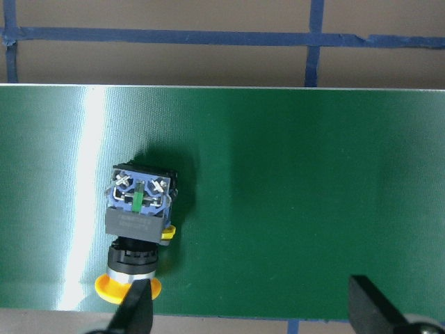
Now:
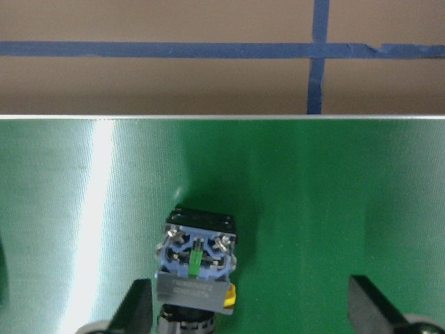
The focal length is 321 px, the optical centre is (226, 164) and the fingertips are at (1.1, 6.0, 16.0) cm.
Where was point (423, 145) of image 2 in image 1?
[412, 113]
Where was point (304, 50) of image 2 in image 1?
[302, 39]
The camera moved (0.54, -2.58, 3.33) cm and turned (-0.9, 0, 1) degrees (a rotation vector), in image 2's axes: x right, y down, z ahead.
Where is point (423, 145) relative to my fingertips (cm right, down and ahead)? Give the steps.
In image 1: (412, 113)
Lens distortion: small
Corrected for the turn = (412, 113) rotated by (0.9, 0, -1) degrees = (412, 105)
Disparity in y = 105 - 145 = -40 px
Pixels from centre = 105 - 164 = -59 px
Depth = (focal length * move down - pixels from centre * move ahead) / disparity = (321 * (-2.58) - (-59) * 3.33) / (-40) = (-828.18 - (-196.47)) / (-40) = -631.71 / (-40) = 15.8 cm
Right of the camera = (x - centre x) * depth / focal length = (423 - 226) * 15.8 / 321 = 9.7 cm
Down from the camera = (y - centre y) * depth / focal length = (145 - 164) * 15.8 / 321 = -0.9 cm
Offset = (right, down, depth) - fingertips = (9.7, -0.9, 15.8) - (1.1, 6.0, 16.0) = (8.6, -6.9, -0.2) cm
Between the fingers? no
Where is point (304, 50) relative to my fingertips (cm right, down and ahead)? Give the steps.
In image 1: (302, 39)
Lens distortion: small
Corrected for the turn = (302, 39) rotated by (0.9, 0, -1) degrees = (300, 32)
Disparity in y = 32 - 50 = -18 px
Pixels from centre = 32 - 164 = -132 px
Depth = (focal length * move down - pixels from centre * move ahead) / disparity = (321 * (-2.58) - (-132) * 3.33) / (-18) = (-828.18 - (-439.56)) / (-18) = -388.62 / (-18) = 21.6 cm
Right of the camera = (x - centre x) * depth / focal length = (304 - 226) * 21.6 / 321 = 5.2 cm
Down from the camera = (y - centre y) * depth / focal length = (50 - 164) * 21.6 / 321 = -7.7 cm
Offset = (right, down, depth) - fingertips = (5.2, -7.7, 21.6) - (1.1, 6.0, 16.0) = (4.1, -13.7, 5.6) cm
Between the fingers? no
